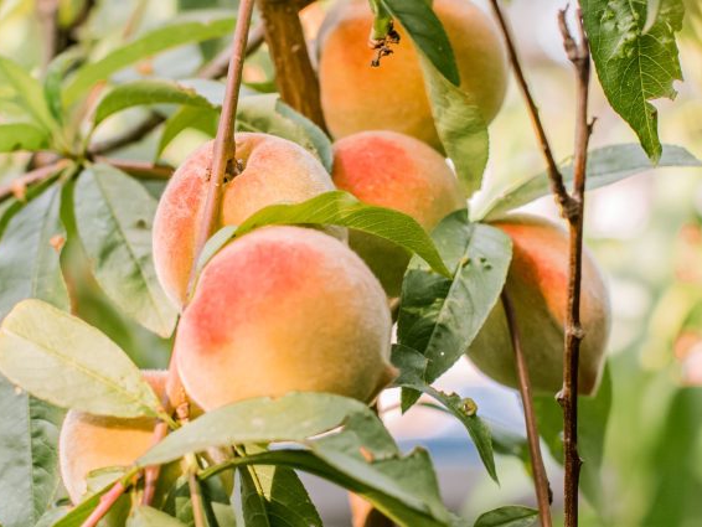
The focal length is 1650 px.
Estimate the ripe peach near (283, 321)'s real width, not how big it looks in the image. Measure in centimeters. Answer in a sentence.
A grasp on the ripe peach near (283, 321) requires a jaw opening of about 6.2 cm.
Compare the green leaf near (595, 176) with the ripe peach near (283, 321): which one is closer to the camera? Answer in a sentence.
The nearer to the camera, of the green leaf near (595, 176) and the ripe peach near (283, 321), is the ripe peach.
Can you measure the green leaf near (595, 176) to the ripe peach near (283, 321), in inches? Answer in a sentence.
The distance of the green leaf near (595, 176) from the ripe peach near (283, 321) is about 7.8 in.
